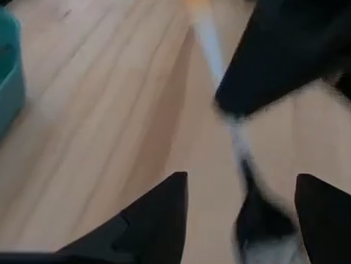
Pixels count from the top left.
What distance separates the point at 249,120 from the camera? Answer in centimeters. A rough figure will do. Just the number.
33
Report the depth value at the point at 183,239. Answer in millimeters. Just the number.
96
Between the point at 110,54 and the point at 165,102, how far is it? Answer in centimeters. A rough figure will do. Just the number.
10
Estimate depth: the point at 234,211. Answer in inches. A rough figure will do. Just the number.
10
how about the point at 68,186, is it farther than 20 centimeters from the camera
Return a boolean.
true
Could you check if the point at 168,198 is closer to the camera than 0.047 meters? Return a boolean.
false
